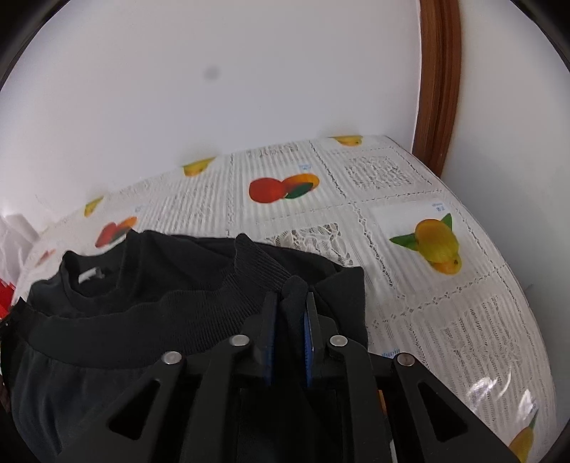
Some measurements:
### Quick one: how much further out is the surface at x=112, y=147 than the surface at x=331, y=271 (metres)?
0.105 m

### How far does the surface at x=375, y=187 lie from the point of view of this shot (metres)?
0.239 m

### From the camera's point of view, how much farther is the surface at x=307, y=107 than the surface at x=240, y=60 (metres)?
0.072 m

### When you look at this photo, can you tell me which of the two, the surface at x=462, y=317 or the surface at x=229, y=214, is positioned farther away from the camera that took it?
the surface at x=229, y=214

